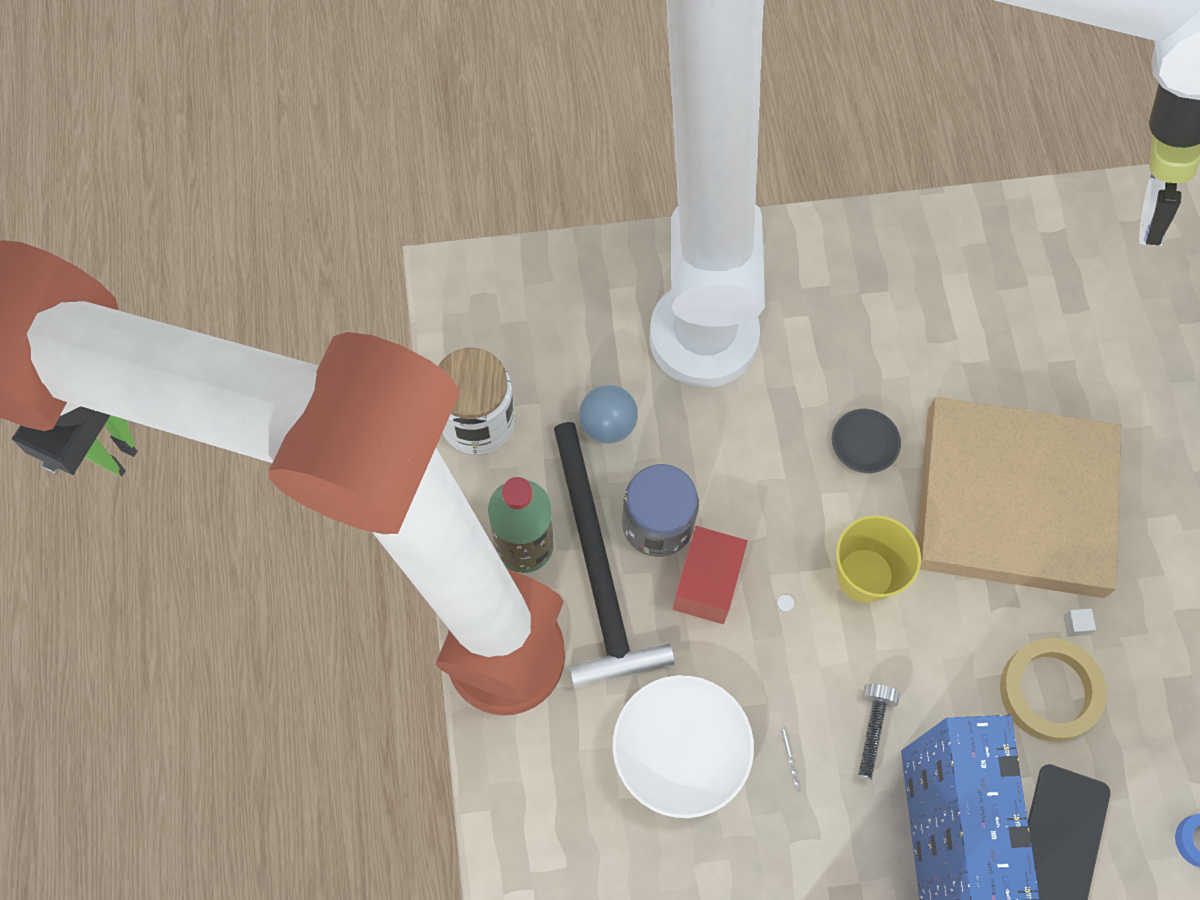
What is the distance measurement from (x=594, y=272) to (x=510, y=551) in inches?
15.32

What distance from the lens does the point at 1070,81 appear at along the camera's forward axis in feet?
9.149

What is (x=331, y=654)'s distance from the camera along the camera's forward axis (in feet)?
7.769

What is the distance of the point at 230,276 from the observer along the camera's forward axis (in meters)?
2.618

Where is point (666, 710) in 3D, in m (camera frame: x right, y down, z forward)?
(0.071, 0.277, 1.492)

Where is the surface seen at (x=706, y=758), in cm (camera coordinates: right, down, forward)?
(11.2, 32.5, 147.9)

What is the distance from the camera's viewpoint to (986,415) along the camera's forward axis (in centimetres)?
158.2

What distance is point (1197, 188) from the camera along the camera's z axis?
1734 millimetres

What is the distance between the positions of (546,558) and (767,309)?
15.98 inches

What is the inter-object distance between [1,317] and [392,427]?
0.305 m

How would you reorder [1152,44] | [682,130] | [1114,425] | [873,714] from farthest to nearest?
[1152,44] > [1114,425] > [873,714] > [682,130]

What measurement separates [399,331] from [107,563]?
65.3cm

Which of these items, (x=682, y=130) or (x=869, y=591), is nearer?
(x=682, y=130)

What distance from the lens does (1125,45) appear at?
111.04 inches

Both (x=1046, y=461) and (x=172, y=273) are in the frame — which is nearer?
(x=1046, y=461)

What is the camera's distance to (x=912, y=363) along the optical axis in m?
1.647

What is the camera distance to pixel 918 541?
155.8 centimetres

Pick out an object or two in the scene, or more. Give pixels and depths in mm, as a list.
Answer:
- cup (876, 559): 1558 mm
- bowl (683, 746): 1483 mm
